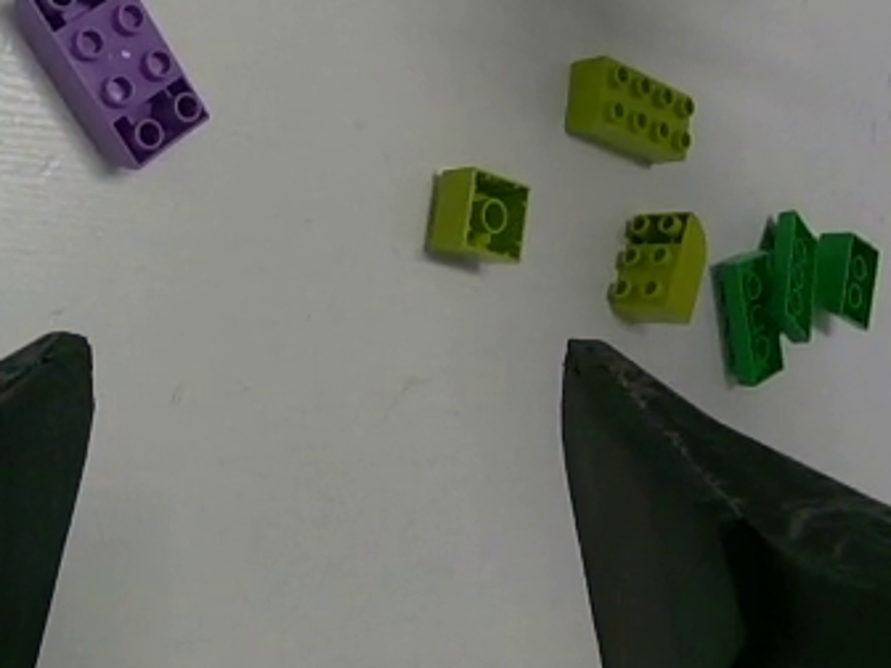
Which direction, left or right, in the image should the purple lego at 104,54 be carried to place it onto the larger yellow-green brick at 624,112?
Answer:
right
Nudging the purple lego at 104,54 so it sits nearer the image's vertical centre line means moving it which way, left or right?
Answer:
right
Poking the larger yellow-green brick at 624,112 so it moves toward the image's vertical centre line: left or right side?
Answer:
right
